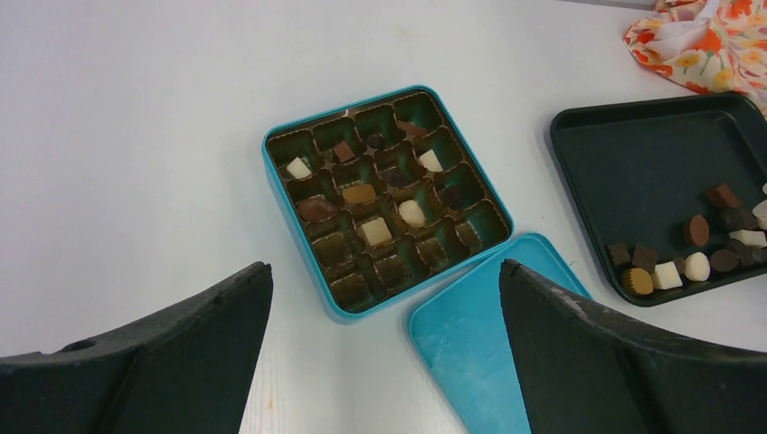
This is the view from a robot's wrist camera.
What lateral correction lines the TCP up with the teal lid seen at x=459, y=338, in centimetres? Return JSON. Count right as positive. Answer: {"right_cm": 6.8}
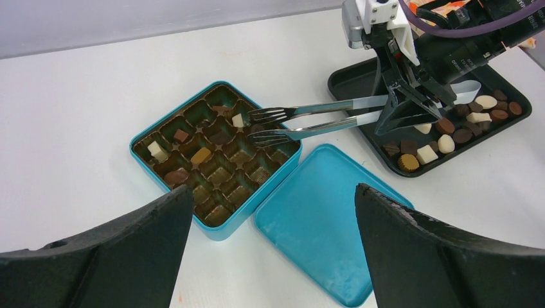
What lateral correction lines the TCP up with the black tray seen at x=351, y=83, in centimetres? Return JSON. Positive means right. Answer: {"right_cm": 15.0}
